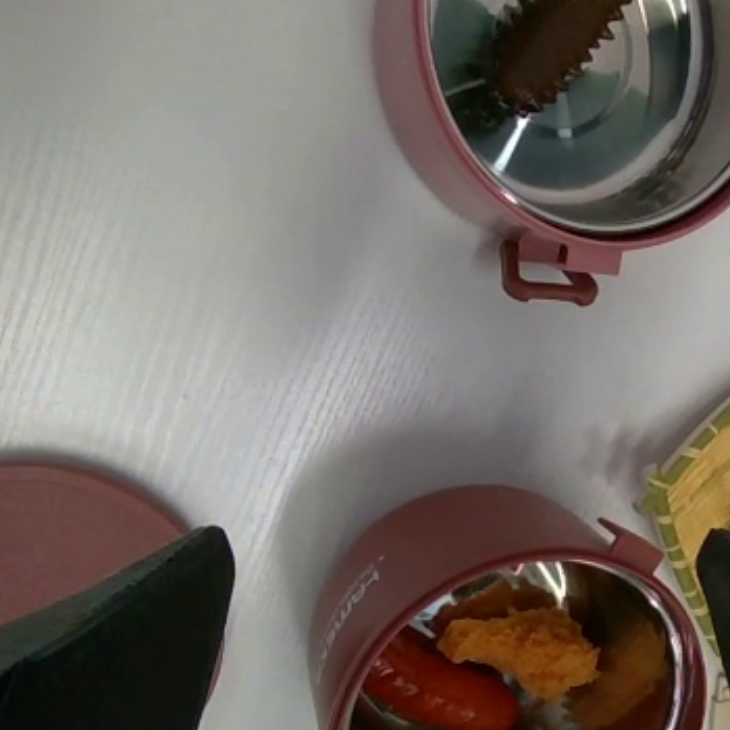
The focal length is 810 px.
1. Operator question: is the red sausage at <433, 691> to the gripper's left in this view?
Yes
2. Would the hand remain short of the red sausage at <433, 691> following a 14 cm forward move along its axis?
No
